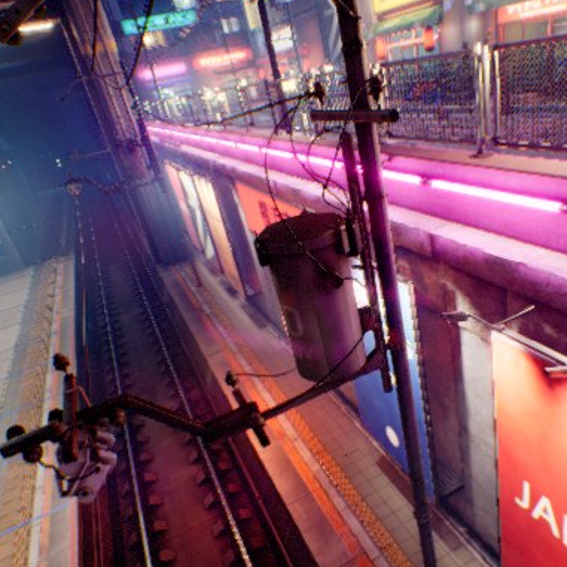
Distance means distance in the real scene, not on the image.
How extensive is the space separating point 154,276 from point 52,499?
18835 millimetres

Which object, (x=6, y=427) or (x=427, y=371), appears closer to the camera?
(x=427, y=371)

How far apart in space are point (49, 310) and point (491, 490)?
24.2 metres

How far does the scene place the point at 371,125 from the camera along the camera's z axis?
4566 millimetres

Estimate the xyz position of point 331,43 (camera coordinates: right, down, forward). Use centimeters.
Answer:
(348, -1631, 3368)

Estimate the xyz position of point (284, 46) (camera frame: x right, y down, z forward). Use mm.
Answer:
(408, -19769, 41793)

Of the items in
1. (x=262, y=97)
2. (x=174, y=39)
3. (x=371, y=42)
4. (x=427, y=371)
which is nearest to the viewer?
(x=427, y=371)

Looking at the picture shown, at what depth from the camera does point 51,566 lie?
423 inches

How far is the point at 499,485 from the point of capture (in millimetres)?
5804

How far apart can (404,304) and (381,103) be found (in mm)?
3704

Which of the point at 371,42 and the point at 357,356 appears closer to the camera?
the point at 357,356

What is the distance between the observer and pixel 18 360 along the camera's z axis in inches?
833

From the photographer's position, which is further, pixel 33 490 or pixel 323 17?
pixel 323 17

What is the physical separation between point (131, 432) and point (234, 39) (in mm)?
51394

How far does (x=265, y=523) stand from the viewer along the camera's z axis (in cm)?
1192

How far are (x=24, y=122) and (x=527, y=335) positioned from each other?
84.6 m

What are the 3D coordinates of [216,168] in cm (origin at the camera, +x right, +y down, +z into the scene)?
(-218, -384, 1693)

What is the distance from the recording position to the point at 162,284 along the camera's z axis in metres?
27.9

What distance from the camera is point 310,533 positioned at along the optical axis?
381 inches

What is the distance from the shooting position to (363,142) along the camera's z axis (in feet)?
15.2

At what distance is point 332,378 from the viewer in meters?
4.95

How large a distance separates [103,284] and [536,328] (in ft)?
95.1

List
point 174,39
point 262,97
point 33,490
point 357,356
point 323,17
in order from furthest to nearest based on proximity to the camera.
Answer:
point 174,39, point 262,97, point 323,17, point 33,490, point 357,356
